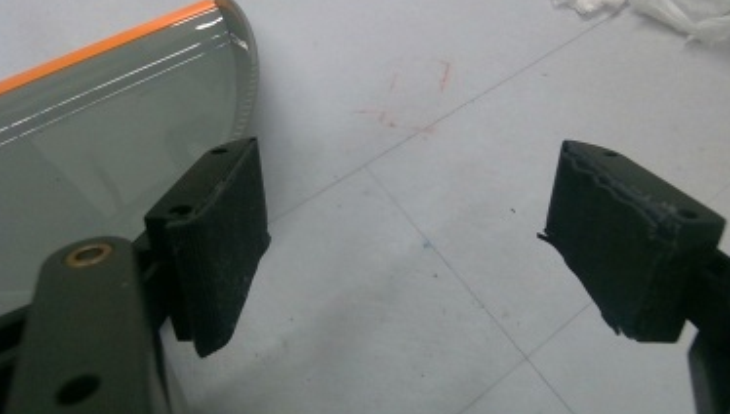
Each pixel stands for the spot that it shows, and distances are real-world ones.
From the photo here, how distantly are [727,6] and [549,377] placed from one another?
0.202 meters

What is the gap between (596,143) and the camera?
0.171 meters

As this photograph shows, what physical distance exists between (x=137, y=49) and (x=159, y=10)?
0.033 m

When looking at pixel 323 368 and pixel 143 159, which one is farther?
pixel 143 159

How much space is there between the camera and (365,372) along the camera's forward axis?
0.449 ft

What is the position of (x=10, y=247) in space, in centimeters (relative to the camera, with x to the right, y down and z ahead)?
(-13.7, 1.6, 16.9)

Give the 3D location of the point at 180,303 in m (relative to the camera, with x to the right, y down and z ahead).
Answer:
(-0.034, 0.018, 0.079)

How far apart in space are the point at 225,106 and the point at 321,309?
106 millimetres

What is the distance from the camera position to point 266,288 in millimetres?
153

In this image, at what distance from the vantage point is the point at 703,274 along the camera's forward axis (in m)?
0.071

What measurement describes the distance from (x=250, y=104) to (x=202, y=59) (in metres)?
0.076

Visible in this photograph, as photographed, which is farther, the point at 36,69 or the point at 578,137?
the point at 36,69

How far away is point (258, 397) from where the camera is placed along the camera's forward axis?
136mm

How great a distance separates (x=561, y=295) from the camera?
0.471 ft

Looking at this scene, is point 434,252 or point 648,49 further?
point 648,49

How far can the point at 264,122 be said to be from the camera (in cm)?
19.0

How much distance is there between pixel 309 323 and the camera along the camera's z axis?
5.75 inches

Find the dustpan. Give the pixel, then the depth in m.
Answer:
(94, 159), 0.187 m
